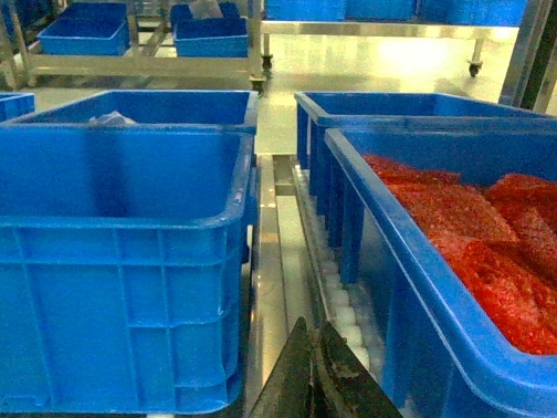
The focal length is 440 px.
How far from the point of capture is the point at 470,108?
915 millimetres

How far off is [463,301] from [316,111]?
1.722 feet

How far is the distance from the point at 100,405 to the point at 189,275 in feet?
0.448

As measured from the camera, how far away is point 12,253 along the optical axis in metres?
0.284

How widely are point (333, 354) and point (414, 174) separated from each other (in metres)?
0.534

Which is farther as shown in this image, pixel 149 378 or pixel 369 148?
pixel 369 148

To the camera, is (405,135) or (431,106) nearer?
(405,135)

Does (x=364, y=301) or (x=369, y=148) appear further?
(x=369, y=148)

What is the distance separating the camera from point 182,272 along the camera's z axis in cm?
29.5

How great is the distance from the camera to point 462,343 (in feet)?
0.611

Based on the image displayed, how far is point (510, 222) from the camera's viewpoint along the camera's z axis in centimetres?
51.3

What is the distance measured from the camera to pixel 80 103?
863mm

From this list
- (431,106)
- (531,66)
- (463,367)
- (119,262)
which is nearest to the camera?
(463,367)

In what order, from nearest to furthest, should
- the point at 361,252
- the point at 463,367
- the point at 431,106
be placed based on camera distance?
the point at 463,367 < the point at 361,252 < the point at 431,106

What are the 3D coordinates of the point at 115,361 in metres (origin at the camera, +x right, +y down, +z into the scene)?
(-0.121, 0.113, 0.319)

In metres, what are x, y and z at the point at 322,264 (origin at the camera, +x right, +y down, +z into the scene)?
(0.060, 0.078, 0.615)

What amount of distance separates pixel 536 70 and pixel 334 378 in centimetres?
96.4

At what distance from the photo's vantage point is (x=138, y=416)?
37.9 centimetres

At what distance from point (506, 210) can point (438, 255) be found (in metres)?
0.330

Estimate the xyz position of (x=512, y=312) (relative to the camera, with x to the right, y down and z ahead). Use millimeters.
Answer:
(160, 71, 304)

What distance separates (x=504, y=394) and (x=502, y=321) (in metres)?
0.156

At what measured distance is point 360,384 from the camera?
0.075 metres

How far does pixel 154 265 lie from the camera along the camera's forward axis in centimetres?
29.1
